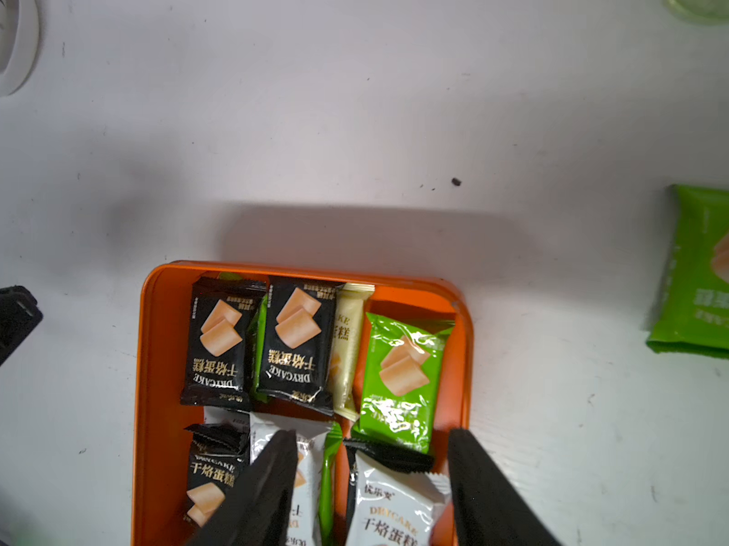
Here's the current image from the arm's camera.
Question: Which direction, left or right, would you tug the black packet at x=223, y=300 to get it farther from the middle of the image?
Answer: Left.

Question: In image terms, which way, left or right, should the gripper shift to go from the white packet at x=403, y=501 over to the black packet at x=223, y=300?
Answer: Left.

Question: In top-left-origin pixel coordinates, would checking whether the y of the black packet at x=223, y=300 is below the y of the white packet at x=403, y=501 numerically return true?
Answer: Yes.

